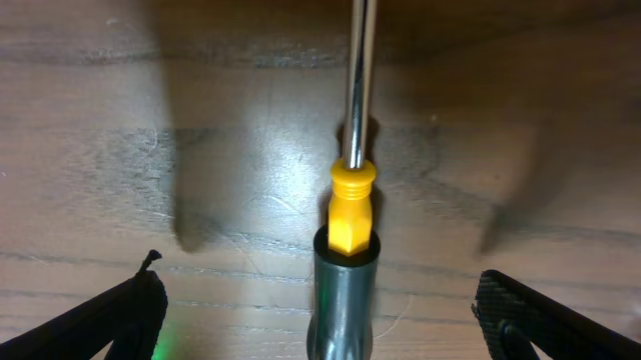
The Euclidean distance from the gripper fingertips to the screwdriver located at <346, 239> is 2.5 cm.
